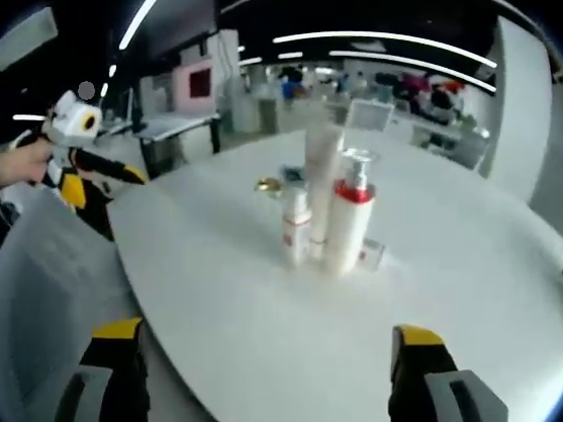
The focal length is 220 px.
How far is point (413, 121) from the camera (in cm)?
169.6
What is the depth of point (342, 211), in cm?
22.2
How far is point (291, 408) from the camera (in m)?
0.152
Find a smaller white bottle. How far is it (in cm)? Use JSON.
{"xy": [297, 215], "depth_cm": 23.8}
